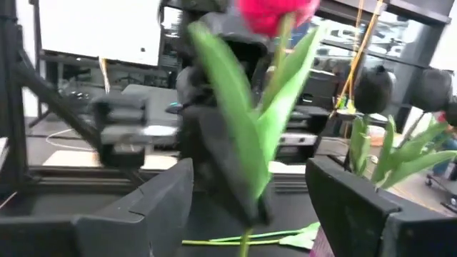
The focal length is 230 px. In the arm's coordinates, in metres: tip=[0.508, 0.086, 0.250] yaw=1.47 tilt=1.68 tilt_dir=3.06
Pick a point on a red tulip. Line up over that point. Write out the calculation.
Red tulip: at (262, 11)
Where the gripper would land: (254, 171)
Gap right in the image ≈ -0.008 m (as if seen from straight overhead; perspective puts the point's pixel right of the landing spot)
Gap up in the image ≈ 0.035 m
Image right, in the arm's axes = (cos(yaw), sin(yaw)) = (cos(1.47), sin(1.47)) = (0.101, 0.995)
Image up, in the arm's axes = (-sin(yaw), cos(yaw)) = (-0.995, 0.101)
Move = gap right × image right + gap up × image up = -0.008 × (0.101, 0.995) + 0.035 × (-0.995, 0.101) = (-0.036, -0.004) m
Goal = tip + move = (0.508, 0.086) + (-0.036, -0.004) = (0.472, 0.082) m
Length of the move = √((-0.036)² + (-0.004)²) = 0.036 m
Lined up already (within 0.02 m)? 0.036 ≥ 0.02, so no
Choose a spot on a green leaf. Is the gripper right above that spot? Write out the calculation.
Green leaf: at (415, 166)
Where the gripper would land: (254, 171)
Gap right in the image ≈ 0.197 m
Gap up in the image ≈ 0.133 m
Image right, in the arm's axes = (cos(yaw), sin(yaw)) = (cos(1.47), sin(1.47)) = (0.101, 0.995)
Image up, in the arm's axes = (-sin(yaw), cos(yaw)) = (-0.995, 0.101)
Move = gap right × image right + gap up × image up = 0.197 × (0.101, 0.995) + 0.133 × (-0.995, 0.101) = (-0.112, 0.209) m
Goal = tip + move = (0.508, 0.086) + (-0.112, 0.209) = (0.396, 0.295) m
Length of the move = √((-0.112)² + 0.209²) = 0.237 m
Lined up (within 0.02 m)? 0.237 ≥ 0.02, so no
